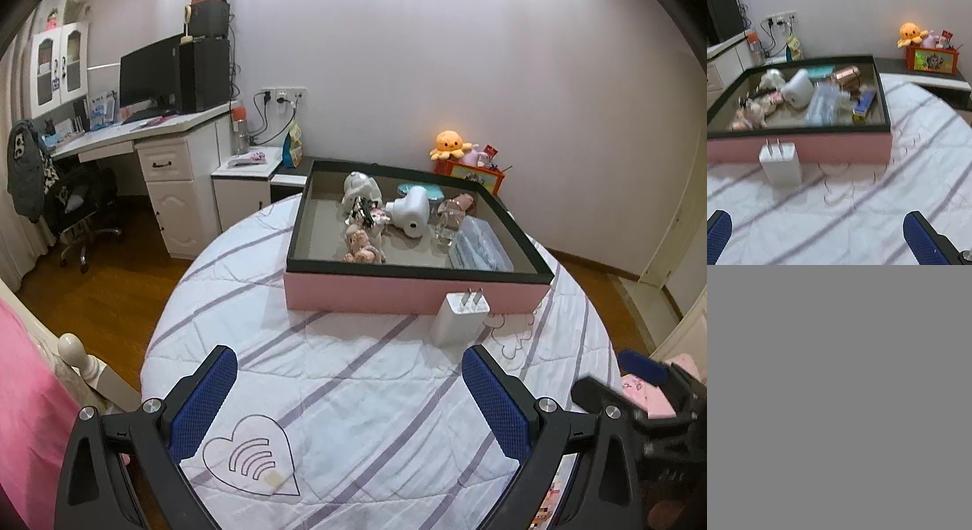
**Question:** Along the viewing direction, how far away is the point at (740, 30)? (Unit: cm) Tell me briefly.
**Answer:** 125.4 centimetres from the camera.

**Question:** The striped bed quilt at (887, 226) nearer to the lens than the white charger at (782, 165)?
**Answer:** Yes.

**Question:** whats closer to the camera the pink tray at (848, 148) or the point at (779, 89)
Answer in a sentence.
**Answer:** Pretty sure it's the pink tray at (848, 148).

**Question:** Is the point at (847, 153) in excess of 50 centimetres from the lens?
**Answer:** No.

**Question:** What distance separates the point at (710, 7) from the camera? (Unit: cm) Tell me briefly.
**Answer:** Depth: 94.4 centimetres.

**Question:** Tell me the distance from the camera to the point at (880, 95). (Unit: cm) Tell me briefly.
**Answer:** Around 28.0 centimetres.

